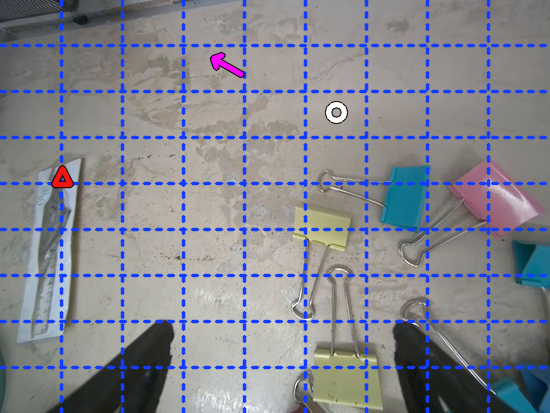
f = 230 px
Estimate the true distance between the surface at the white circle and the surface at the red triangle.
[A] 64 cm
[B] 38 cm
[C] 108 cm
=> [B]
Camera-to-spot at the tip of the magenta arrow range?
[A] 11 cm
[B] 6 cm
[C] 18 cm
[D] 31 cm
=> [D]
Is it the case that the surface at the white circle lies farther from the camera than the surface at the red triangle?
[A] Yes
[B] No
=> [B]
